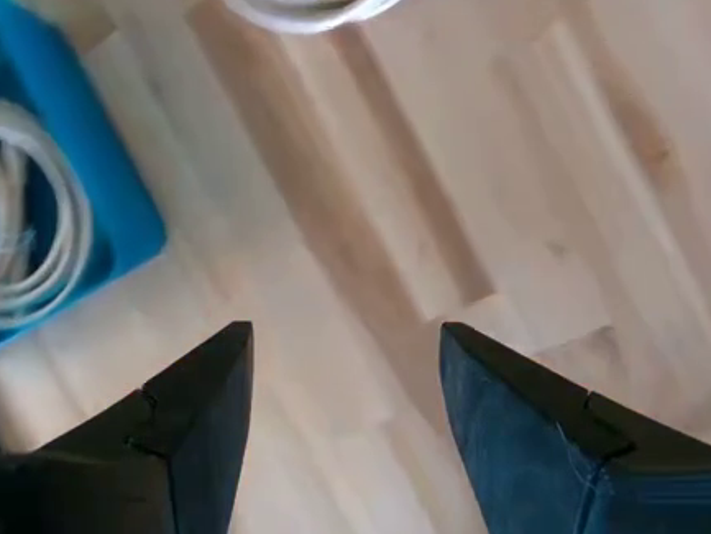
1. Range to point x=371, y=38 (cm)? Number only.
29.3
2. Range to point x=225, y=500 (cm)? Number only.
7.9
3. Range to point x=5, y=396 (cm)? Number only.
40.4
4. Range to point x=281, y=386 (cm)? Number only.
34.9
